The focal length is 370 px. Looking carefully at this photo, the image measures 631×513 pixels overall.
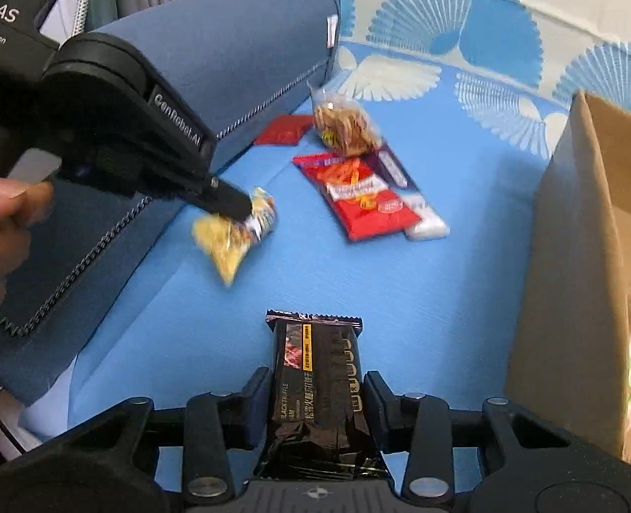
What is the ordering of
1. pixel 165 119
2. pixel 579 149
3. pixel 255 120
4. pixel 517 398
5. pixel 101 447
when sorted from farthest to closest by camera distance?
pixel 255 120 > pixel 579 149 > pixel 517 398 > pixel 165 119 > pixel 101 447

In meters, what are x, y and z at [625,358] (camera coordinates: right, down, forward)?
(0.104, 0.031, 0.091)

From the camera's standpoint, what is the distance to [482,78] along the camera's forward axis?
483 millimetres

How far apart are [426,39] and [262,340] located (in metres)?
0.506

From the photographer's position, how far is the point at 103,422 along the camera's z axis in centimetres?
7.2

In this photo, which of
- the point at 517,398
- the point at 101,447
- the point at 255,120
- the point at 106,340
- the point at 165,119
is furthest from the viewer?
the point at 255,120

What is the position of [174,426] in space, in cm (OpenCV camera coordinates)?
(-3.4, 4.0, 7.9)

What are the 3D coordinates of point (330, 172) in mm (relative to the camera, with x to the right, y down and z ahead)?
(14, -80, 352)

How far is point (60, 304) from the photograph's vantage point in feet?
0.705

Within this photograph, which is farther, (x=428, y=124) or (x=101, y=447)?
(x=428, y=124)

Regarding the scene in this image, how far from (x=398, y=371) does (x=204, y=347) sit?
12.9 centimetres

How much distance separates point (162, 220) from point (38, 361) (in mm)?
164

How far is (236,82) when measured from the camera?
1.146ft

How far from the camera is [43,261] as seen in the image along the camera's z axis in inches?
7.92

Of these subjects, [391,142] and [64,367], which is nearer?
[64,367]

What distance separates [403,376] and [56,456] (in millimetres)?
204

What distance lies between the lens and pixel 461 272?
0.916ft

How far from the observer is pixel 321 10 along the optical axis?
0.456 metres

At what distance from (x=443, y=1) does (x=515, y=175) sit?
30.3 centimetres

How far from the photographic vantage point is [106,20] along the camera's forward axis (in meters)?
0.585

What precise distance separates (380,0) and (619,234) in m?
0.465

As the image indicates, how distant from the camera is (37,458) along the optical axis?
51 millimetres
